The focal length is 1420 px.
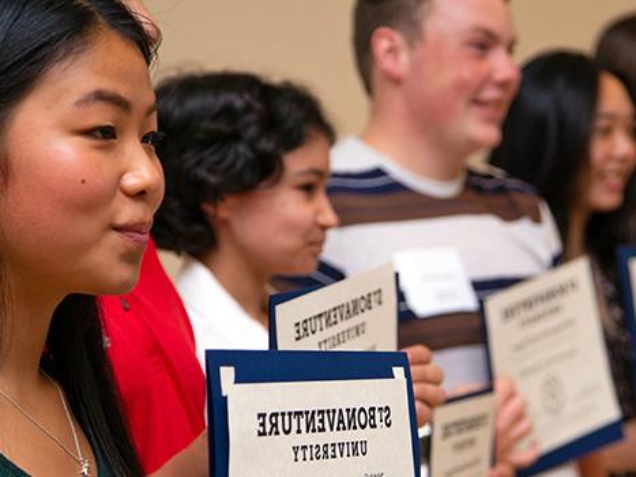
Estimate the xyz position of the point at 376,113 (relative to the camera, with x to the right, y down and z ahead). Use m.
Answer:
(0.13, -0.27, 3.09)

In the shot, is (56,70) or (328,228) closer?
(56,70)

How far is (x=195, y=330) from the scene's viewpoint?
2.24 metres

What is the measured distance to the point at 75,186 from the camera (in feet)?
4.60

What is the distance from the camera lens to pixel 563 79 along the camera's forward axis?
3.39 metres

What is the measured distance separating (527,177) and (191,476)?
1881 mm

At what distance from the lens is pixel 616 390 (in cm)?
332

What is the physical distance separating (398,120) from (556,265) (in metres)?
0.49

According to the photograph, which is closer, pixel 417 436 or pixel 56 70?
pixel 56 70

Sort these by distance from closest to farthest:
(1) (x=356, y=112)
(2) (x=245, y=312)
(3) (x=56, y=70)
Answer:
(3) (x=56, y=70) < (2) (x=245, y=312) < (1) (x=356, y=112)

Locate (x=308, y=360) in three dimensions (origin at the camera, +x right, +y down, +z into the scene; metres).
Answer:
(-0.01, 0.13, 1.56)

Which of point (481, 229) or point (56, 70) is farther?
point (481, 229)

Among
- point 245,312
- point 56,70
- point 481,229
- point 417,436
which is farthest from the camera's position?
point 481,229

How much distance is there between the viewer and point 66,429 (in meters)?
1.58

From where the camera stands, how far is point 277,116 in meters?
2.47

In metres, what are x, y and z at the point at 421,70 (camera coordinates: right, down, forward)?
(0.22, -0.36, 3.02)

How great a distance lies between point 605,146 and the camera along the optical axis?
3.40 m

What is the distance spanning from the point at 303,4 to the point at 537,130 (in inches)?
28.7

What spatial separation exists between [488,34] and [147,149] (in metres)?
1.63

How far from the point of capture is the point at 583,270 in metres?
2.87

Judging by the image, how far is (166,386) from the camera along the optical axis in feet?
6.24

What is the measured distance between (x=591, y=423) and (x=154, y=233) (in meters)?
1.06

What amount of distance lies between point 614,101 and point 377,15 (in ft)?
2.29
